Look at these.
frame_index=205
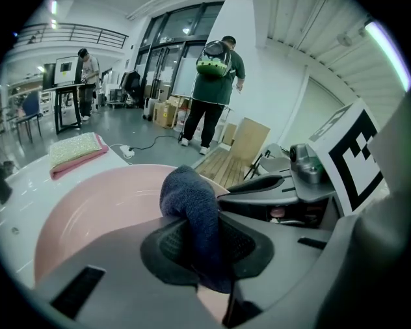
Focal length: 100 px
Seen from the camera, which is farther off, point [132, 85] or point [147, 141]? Point [132, 85]
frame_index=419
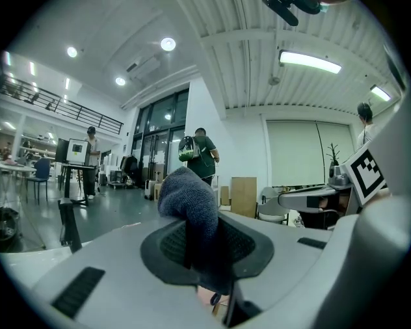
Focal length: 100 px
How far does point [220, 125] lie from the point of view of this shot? 2.81 m
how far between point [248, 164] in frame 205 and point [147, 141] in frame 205 2.12 m
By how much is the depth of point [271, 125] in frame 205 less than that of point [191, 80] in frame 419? 1.68 m
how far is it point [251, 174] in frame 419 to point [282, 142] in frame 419 1.28 m
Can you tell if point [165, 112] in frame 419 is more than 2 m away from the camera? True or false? True
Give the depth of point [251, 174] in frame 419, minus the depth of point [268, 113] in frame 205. 0.61 m
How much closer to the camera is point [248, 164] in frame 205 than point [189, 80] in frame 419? 1.28 m
